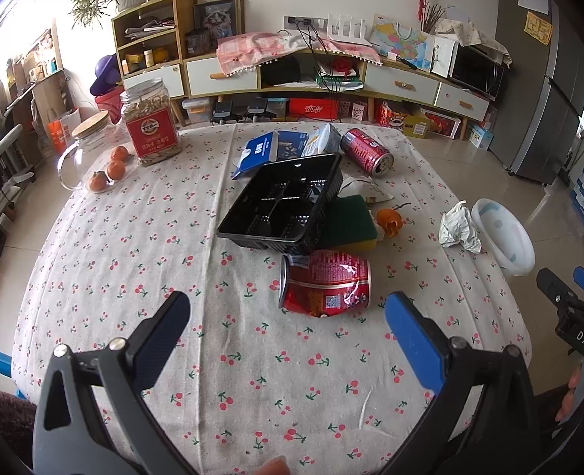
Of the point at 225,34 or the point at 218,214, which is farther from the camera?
the point at 225,34

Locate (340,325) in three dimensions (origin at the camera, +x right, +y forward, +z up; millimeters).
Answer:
(47, 211, -85)

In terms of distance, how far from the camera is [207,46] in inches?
34.90

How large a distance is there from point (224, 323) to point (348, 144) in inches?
12.59

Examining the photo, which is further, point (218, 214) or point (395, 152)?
point (395, 152)

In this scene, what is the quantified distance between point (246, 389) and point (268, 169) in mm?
246

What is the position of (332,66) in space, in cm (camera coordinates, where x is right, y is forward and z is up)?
(22.7, 100.2, 91.2)

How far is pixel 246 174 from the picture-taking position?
1.139ft

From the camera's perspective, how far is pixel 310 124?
45.8cm

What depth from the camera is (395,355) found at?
0.19 metres

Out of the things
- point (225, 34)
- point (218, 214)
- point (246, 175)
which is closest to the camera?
point (218, 214)

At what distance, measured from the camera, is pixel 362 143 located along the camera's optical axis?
33.7cm

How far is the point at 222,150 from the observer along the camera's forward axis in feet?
1.26

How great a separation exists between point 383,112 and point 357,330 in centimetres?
129.3

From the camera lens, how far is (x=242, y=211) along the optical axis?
0.867ft

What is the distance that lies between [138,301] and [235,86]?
3.714ft

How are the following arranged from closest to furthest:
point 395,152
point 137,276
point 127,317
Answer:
1. point 127,317
2. point 137,276
3. point 395,152

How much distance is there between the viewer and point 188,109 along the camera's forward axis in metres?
1.07

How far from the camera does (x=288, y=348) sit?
0.20 meters

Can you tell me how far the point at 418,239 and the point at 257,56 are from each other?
106.7cm

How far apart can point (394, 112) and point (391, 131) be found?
0.78 meters

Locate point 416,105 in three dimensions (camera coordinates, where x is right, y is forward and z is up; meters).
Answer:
(0.794, 1.153, 0.820)

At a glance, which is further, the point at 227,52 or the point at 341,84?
the point at 341,84
